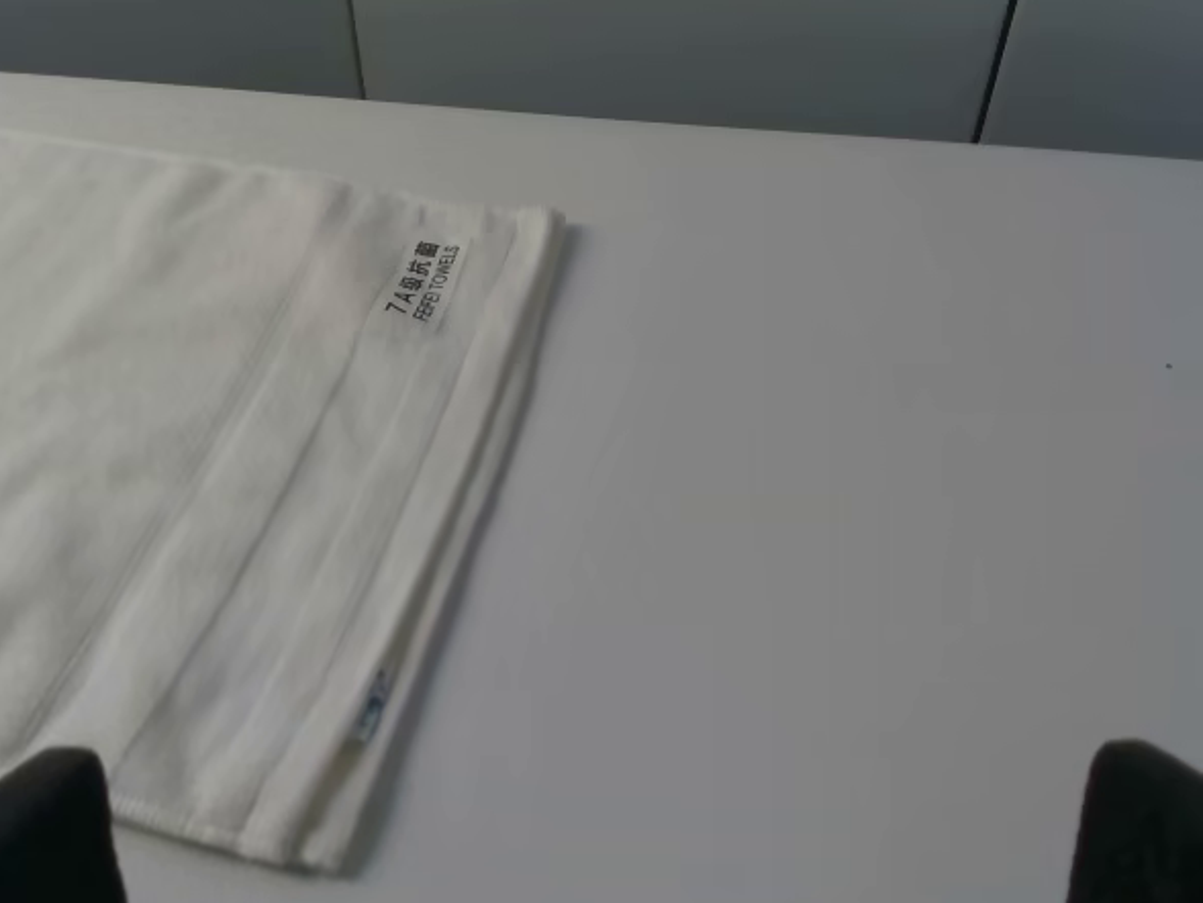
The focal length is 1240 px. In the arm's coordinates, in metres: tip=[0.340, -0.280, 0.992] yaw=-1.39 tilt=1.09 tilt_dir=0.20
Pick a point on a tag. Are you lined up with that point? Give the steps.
Tag: at (421, 282)
Going straight down, the gripper lands: below the image
Offset right in the image ≈ -0.056 m
Offset up in the image ≈ 0.362 m
Image right, in the arm's axes = (cos(yaw), sin(yaw)) = (cos(-1.39), sin(-1.39)) = (0.180, -0.984)
Image up, in the arm's axes = (-sin(yaw), cos(yaw)) = (0.984, 0.180)
Move = offset right * image right + offset up * image up = -0.056 * (0.180, -0.984) + 0.362 * (0.984, 0.180) = (0.346, 0.120) m
Target = tip + move = (0.340, -0.280) + (0.346, 0.120) = (0.686, -0.160) m
Distance to move = sqrt(0.346^2 + 0.120^2) = 0.366 m
Lined up (within 0.02 m)? 0.366 >= 0.02, so no
